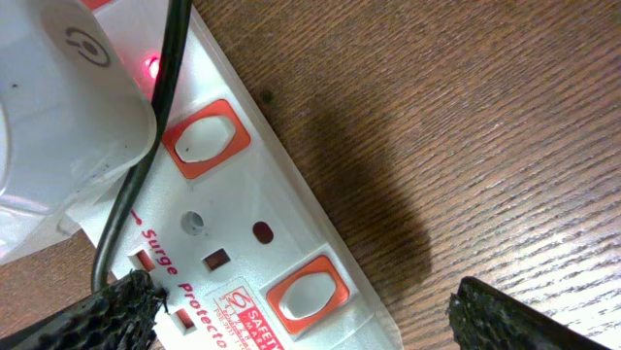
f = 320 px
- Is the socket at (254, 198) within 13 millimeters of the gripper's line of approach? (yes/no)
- no
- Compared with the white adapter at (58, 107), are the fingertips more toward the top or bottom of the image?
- bottom
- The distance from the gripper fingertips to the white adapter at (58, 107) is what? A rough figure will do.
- approx. 8 centimeters
